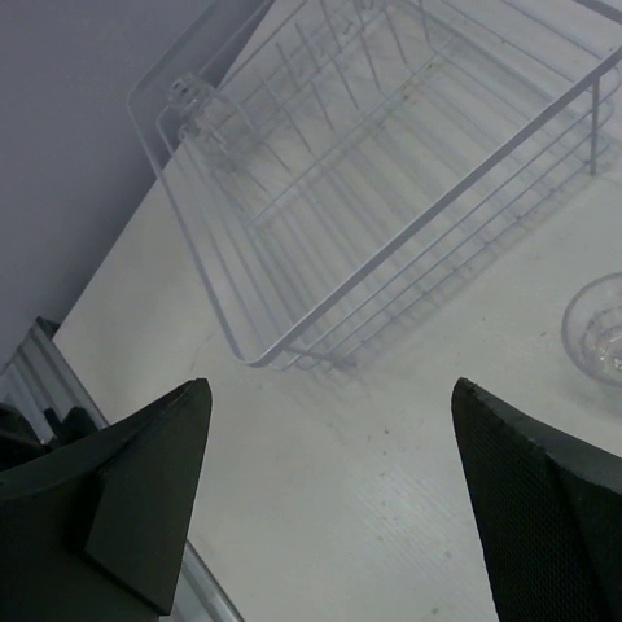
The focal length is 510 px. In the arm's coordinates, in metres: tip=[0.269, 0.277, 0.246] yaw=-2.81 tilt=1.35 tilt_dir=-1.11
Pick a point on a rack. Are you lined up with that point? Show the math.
Rack: at (384, 143)
Spot straight below the gripper: (515, 476)
Gap right in the image ≈ -0.075 m
Gap up in the image ≈ 0.314 m
Image right, in the arm's axes = (cos(yaw), sin(yaw)) = (cos(-2.81), sin(-2.81)) = (-0.946, -0.326)
Image up, in the arm's axes = (-sin(yaw), cos(yaw)) = (0.326, -0.946)
Move = gap right × image right + gap up × image up = -0.075 × (-0.946, -0.326) + 0.314 × (0.326, -0.946) = (0.173, -0.273) m
New position = tip + move = (0.269, 0.277) + (0.173, -0.273) = (0.442, 0.004) m
Distance to move = √(0.173² + (-0.273)²) = 0.323 m
Lined up (within 0.02 m)? 0.323 ≥ 0.02, so no
